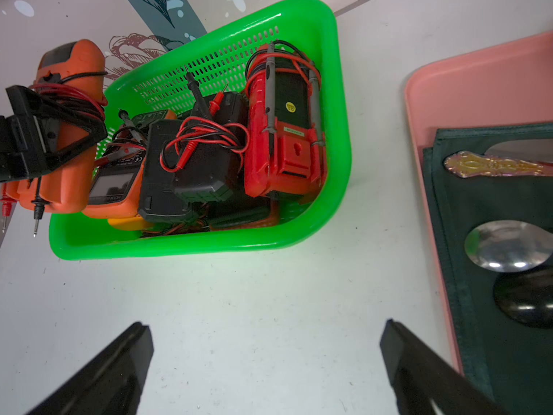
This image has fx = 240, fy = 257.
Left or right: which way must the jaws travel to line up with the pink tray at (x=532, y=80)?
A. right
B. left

A

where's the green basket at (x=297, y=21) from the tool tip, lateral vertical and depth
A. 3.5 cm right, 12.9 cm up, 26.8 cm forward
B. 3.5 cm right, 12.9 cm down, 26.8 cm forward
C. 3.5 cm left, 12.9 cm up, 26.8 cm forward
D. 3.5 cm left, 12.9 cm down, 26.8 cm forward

A

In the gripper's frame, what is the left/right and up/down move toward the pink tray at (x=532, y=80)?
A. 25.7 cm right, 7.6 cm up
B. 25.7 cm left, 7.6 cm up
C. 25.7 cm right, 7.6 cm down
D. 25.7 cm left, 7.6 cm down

A

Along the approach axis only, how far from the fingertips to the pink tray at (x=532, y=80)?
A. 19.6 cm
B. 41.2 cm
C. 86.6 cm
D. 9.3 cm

A

